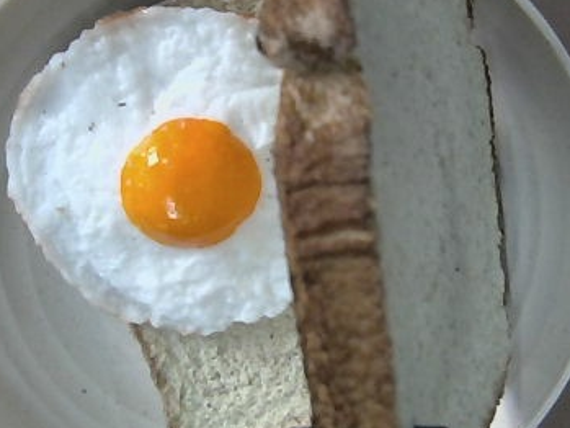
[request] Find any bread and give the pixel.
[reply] 422,167
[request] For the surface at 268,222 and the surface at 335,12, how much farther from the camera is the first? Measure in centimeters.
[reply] 8.2 cm
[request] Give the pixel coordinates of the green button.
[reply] not in the image
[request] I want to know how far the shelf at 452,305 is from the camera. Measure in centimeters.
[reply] shelf not found
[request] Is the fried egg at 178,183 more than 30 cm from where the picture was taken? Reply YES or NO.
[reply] NO
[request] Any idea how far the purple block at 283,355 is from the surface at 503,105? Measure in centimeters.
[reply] no purple block in this image
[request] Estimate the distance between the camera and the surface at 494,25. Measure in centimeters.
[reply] 21.0 cm
